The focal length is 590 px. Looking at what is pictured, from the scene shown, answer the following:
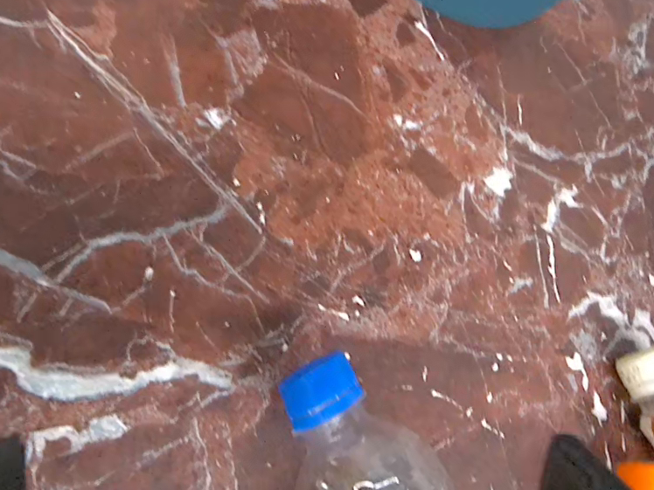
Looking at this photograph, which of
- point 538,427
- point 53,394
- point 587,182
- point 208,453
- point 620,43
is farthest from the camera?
point 620,43

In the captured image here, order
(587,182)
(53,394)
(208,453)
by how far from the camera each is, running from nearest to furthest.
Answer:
(53,394) < (208,453) < (587,182)

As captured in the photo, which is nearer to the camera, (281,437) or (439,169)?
(281,437)

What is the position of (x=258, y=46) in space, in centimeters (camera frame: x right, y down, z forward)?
(-3.8, -10.1, 30.4)

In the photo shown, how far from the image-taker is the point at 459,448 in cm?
30.4

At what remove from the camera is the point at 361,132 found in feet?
1.05

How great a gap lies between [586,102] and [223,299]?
28.7 centimetres

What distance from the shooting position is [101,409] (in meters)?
0.24

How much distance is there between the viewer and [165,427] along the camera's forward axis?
0.25m

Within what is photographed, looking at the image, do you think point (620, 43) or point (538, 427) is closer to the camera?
point (538, 427)

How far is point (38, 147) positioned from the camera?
245mm

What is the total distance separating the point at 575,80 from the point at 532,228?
4.74 inches

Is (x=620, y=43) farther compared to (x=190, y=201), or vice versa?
(x=620, y=43)

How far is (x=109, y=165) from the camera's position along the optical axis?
257 millimetres

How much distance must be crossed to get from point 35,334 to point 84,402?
0.103 feet

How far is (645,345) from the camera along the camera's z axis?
374mm

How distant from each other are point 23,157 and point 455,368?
0.22 meters

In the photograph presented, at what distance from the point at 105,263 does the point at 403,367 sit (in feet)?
0.48

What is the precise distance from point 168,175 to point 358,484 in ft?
0.47

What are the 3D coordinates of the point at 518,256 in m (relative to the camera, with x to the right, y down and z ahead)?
(0.106, 0.003, 0.348)

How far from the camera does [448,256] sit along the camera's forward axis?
327mm

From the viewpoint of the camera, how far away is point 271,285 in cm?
27.9

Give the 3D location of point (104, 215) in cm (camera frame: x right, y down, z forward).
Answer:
(-9.8, -1.3, 25.2)
